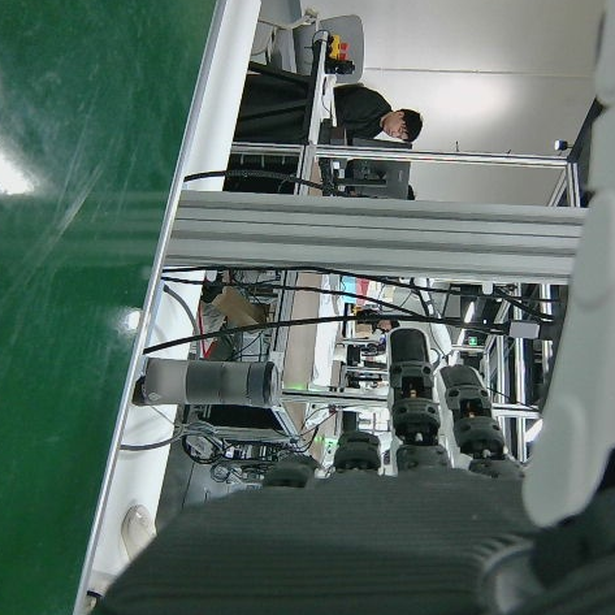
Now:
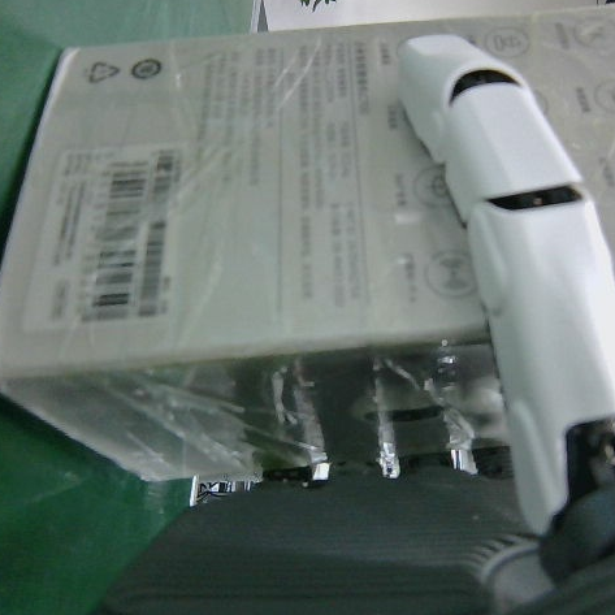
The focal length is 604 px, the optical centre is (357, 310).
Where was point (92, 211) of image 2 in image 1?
out of view
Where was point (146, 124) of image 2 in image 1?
out of view
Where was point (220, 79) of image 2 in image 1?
out of view
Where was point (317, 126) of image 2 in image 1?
out of view
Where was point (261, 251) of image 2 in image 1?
out of view
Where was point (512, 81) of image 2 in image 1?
out of view
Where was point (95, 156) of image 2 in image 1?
out of view
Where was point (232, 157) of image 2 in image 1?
out of view
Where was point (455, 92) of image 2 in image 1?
out of view
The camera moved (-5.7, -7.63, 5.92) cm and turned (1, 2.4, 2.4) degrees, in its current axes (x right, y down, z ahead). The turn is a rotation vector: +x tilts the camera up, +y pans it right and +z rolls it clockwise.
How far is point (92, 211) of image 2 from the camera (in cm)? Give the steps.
Match in image 1: out of view, so can't triangulate
Depth ≈ 11.6 cm
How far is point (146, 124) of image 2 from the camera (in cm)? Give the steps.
Match in image 1: out of view, so can't triangulate
Depth ≈ 12.7 cm
